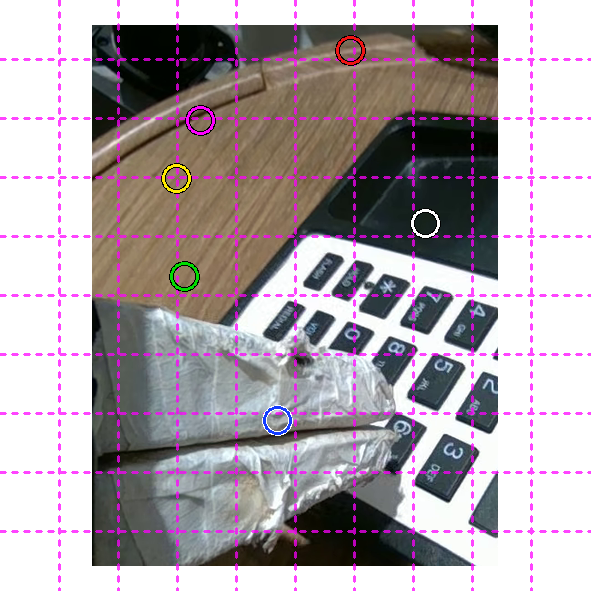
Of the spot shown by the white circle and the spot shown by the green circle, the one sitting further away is the spot shown by the green circle.
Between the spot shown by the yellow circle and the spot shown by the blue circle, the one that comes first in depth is the spot shown by the blue circle.
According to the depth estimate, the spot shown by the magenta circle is 328 mm from the camera.
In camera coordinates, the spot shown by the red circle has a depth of 327 mm.
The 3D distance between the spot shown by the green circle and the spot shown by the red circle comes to 162 mm.
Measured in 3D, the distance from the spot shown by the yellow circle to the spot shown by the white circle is 145 mm.
